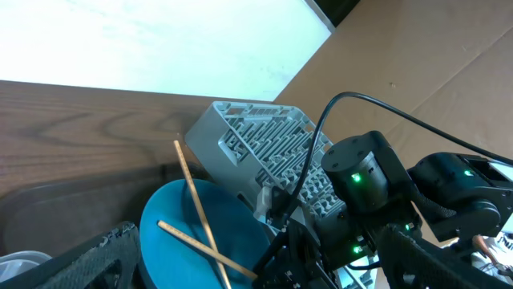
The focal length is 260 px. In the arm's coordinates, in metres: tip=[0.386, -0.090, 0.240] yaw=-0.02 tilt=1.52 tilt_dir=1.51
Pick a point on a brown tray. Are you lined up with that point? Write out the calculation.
Brown tray: at (58, 213)
Where the gripper would land, going straight down: below the picture
Gap right in the picture ≈ -0.098 m
Gap up in the picture ≈ 0.149 m
Picture right, in the arm's axes = (cos(yaw), sin(yaw)) = (cos(-0.02), sin(-0.02)) = (1.000, -0.020)
Picture up, in the arm's axes = (-sin(yaw), cos(yaw)) = (0.020, 1.000)
Move = gap right × picture right + gap up × picture up = -0.098 × (1.000, -0.020) + 0.149 × (0.020, 1.000) = (-0.095, 0.151) m
Goal = tip + move = (0.386, -0.090) + (-0.095, 0.151) = (0.291, 0.061) m
Distance to move = √((-0.095)² + 0.151²) = 0.178 m
Lined up (within 0.02 m)? 0.178 ≥ 0.02, so no
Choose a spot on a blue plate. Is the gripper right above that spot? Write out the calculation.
Blue plate: at (180, 268)
Where the gripper would land, going straight down: below the picture
Gap right in the picture ≈ 0.058 m
Gap up in the picture ≈ 0.143 m
Picture right, in the arm's axes = (cos(yaw), sin(yaw)) = (cos(-0.02), sin(-0.02)) = (1.000, -0.020)
Picture up, in the arm's axes = (-sin(yaw), cos(yaw)) = (0.020, 1.000)
Move = gap right × picture right + gap up × picture up = 0.058 × (1.000, -0.020) + 0.143 × (0.020, 1.000) = (0.061, 0.142) m
Goal = tip + move = (0.386, -0.090) + (0.061, 0.142) = (0.447, 0.052) m
Distance to move = √(0.061² + 0.142²) = 0.155 m
Lined up (within 0.02 m)? 0.155 ≥ 0.02, so no
